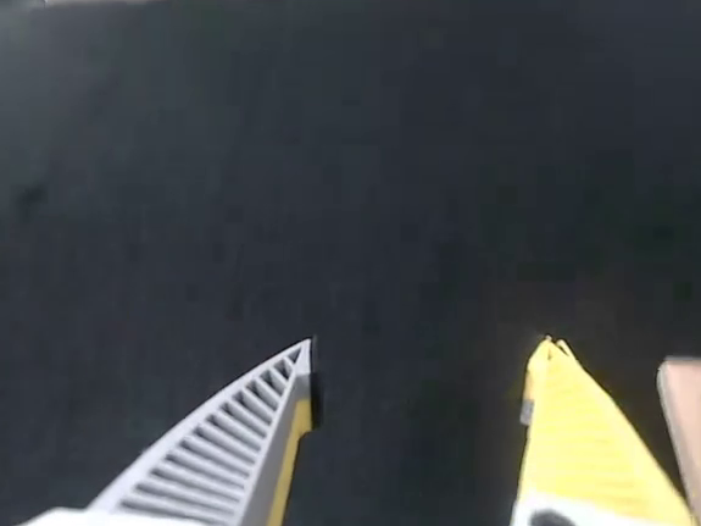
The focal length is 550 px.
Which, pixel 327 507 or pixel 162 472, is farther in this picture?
pixel 327 507

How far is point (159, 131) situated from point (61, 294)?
9.7 centimetres

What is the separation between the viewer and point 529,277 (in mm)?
215

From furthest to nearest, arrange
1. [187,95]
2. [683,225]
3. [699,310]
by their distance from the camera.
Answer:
[187,95], [683,225], [699,310]

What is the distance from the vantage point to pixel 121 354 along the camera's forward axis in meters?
0.207

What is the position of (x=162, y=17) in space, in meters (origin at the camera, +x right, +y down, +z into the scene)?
(-0.114, -0.149, 0.336)

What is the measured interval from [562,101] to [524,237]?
0.088 m

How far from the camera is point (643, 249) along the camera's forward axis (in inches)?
8.62

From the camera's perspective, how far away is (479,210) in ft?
0.774

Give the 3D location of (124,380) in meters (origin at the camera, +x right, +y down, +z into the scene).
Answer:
(-0.081, 0.042, 0.201)

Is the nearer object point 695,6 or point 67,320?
point 67,320

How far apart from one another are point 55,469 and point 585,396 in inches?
6.63

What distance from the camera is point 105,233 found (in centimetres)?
24.1

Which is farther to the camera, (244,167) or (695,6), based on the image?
(695,6)

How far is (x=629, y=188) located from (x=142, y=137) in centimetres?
22.8

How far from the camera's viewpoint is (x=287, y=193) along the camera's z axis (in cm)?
24.8

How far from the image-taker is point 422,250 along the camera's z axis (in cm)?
22.6

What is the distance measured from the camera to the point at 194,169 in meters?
0.260

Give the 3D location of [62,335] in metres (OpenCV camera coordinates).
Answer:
(-0.110, 0.028, 0.213)

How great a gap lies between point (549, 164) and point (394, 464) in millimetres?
149

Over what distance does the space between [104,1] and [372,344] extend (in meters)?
0.296

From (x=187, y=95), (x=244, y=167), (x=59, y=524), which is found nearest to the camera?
(x=59, y=524)

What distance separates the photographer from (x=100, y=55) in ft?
1.041
